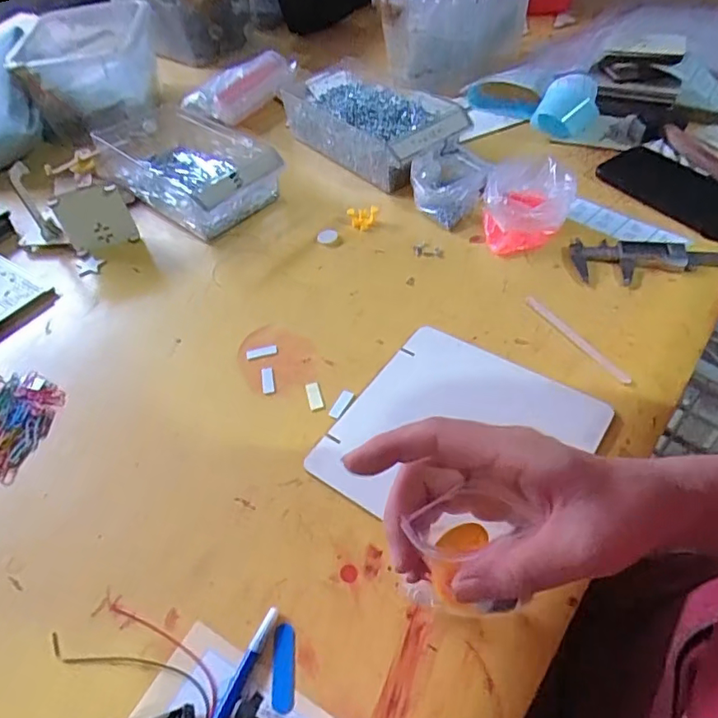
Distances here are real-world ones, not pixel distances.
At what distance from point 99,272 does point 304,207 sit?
250mm

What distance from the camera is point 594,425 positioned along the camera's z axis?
1.353 feet

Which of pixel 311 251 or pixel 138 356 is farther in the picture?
pixel 311 251

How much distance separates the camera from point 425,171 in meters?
0.62

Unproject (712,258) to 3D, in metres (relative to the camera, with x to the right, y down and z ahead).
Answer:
(0.353, -0.101, 0.532)

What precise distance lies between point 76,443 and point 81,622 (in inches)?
5.99

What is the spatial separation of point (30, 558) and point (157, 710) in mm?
152

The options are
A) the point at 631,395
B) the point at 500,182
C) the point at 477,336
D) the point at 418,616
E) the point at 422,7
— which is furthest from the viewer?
the point at 422,7

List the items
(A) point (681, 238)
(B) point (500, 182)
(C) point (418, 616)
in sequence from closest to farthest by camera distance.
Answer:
(C) point (418, 616) < (A) point (681, 238) < (B) point (500, 182)

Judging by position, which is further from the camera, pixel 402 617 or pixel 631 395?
pixel 631 395

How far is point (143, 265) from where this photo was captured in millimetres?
607

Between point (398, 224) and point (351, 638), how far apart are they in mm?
432

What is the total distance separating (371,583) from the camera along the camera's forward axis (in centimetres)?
35.6

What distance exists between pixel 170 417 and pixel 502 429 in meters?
0.31

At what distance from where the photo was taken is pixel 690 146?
2.152 feet

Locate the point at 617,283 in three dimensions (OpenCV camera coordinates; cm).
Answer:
(25.2, -7.3, 51.9)

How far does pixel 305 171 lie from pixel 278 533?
48.9cm

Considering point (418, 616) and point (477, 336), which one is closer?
point (418, 616)

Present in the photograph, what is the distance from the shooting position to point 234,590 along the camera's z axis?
1.178ft

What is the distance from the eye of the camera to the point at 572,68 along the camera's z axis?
68.7 centimetres

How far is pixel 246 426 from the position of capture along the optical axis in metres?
0.45

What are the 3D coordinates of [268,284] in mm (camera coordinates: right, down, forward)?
(-95, -79, 563)

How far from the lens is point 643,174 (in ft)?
2.05
